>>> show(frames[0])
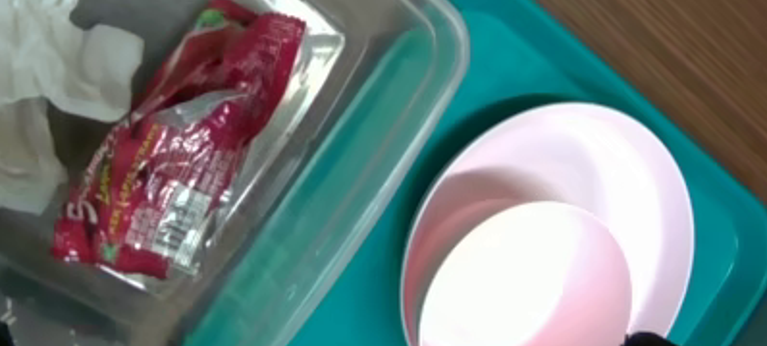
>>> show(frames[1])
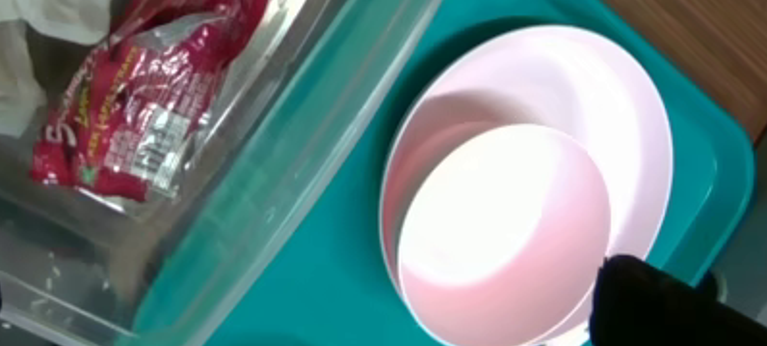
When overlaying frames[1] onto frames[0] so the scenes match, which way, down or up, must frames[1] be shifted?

down

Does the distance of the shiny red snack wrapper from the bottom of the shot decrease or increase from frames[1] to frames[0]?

decrease

